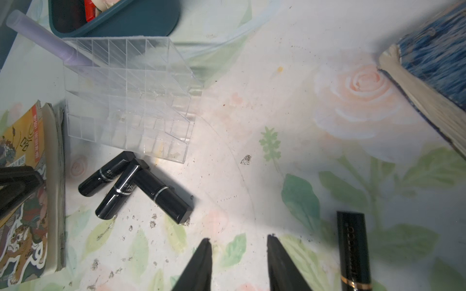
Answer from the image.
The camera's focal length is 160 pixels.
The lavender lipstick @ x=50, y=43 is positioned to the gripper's left.
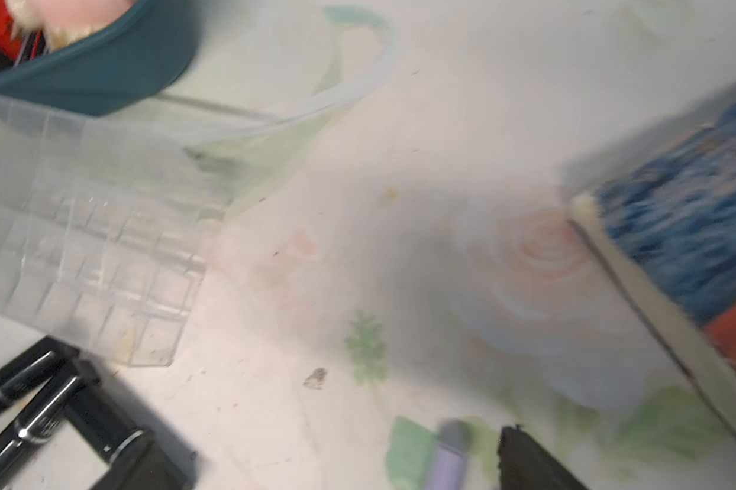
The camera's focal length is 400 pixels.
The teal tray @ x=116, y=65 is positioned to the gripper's left.
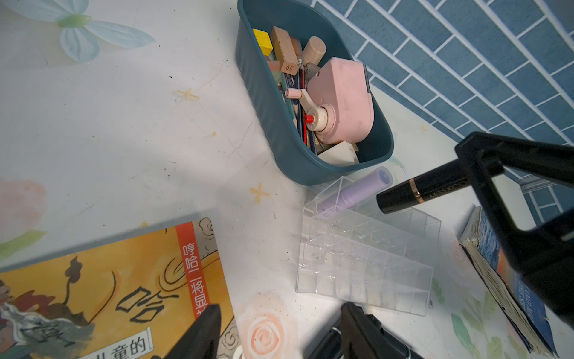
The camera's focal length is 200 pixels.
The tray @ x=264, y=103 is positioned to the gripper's left.
